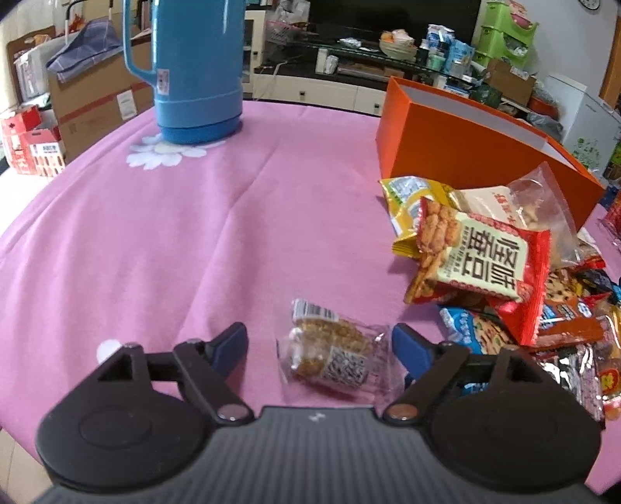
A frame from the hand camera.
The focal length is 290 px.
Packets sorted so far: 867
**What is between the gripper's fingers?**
A small clear-wrapped snack packet

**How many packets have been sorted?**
So far, 867 packets have been sorted.

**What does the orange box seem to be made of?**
It seems to be made of cardboard or stiff paperboard.

**Determine whether the open orange box near column 466, row 155 is positioned farther from the camera than pixel column 501, row 343.**
yes

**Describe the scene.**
A gripper reaches over a table with a pink cloth, with a small clear-wrapped snack between its fingers. A pile of colorful snack packets lies on the right beside an orange box, and a blue jug-like container with a handle stands on the left. Behind the table are cardboard boxes, a cabinet and a cluttered room.

